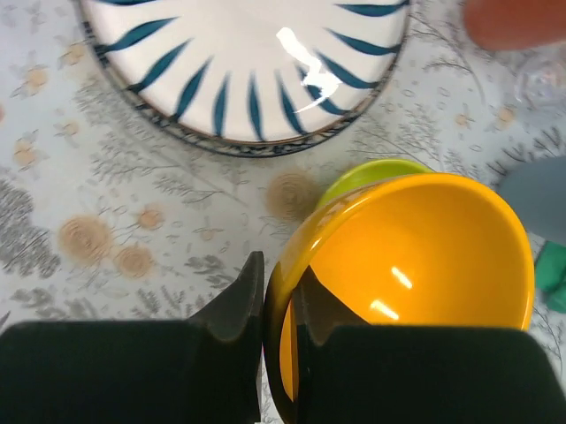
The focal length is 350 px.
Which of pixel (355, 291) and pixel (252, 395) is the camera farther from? Pixel (355, 291)
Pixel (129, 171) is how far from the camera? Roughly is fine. 27 centimetres
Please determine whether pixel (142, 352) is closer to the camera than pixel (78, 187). Yes
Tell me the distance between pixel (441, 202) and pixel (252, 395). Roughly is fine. 12 centimetres
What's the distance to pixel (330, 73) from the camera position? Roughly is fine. 23 centimetres
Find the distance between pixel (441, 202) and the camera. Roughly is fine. 15 centimetres
